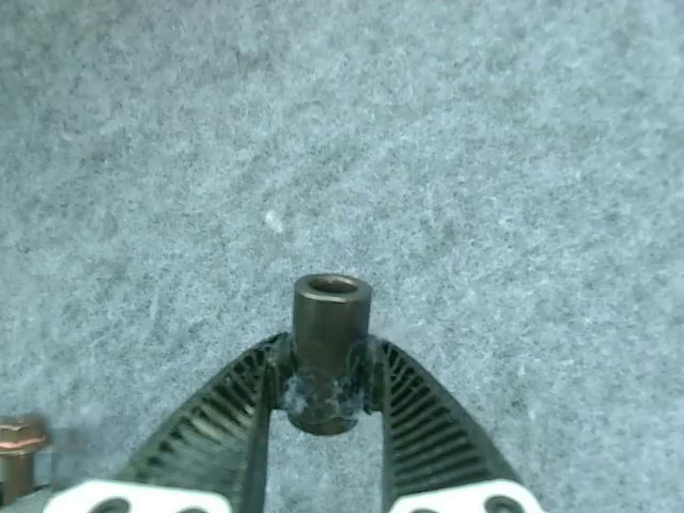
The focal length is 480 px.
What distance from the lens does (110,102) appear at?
0.19 metres

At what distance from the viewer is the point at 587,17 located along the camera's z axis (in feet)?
0.51

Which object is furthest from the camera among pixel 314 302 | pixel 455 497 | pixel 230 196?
pixel 230 196

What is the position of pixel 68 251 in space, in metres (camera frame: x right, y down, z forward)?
(-0.111, -0.002, 0.187)

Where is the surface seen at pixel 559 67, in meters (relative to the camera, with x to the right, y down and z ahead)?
(0.066, -0.061, 0.156)

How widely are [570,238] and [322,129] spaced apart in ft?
0.29

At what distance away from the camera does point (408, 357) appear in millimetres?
115

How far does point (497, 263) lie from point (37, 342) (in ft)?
0.57

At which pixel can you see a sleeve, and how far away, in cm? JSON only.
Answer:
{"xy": [331, 310], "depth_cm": 10.4}

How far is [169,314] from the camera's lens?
0.17 metres

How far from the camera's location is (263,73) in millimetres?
178

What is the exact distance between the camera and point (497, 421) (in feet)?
0.49

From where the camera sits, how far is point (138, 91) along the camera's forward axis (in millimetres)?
188

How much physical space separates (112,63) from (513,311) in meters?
0.18

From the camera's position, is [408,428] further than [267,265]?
No

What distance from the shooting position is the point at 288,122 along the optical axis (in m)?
0.17

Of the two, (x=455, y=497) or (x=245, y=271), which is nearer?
(x=455, y=497)

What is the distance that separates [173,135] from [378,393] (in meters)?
0.13
